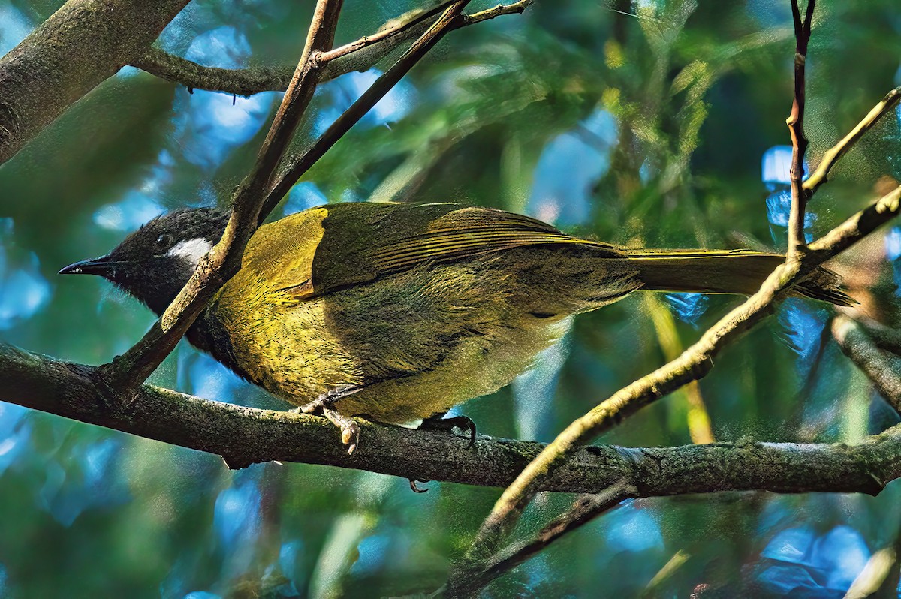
Along the camera's viewing axis, the honeyeater is 24.3 cm out.
The camera's distance to point (583, 382) comes out to 24.8 cm.
The distance from the camera to point (730, 380) is 24.6 cm.
Point (475, 307) has a depth from the camera of 24.3 cm.
